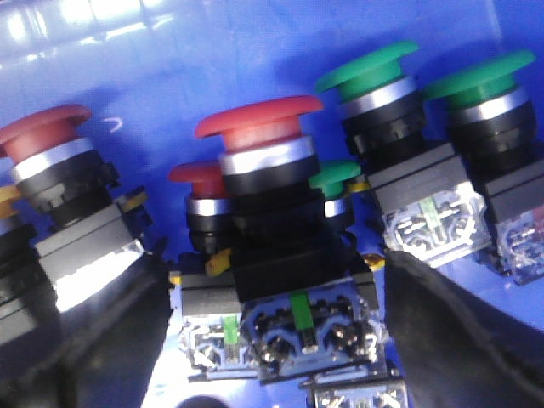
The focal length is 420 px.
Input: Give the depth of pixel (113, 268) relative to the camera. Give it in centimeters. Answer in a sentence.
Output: In camera coordinates, pixel (113, 268) has a depth of 14.4 centimeters.
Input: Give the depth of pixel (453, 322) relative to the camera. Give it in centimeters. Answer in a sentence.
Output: In camera coordinates, pixel (453, 322) has a depth of 7.9 centimeters.
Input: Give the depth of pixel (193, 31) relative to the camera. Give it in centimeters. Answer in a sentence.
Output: In camera coordinates, pixel (193, 31) has a depth of 16.8 centimeters.
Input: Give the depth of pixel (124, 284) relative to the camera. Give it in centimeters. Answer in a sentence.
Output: In camera coordinates, pixel (124, 284) has a depth of 9.2 centimeters.
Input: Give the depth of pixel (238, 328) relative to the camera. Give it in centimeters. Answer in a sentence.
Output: In camera coordinates, pixel (238, 328) has a depth of 14.6 centimeters.
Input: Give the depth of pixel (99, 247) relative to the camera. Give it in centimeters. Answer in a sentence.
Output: In camera coordinates, pixel (99, 247) has a depth of 14.3 centimeters.
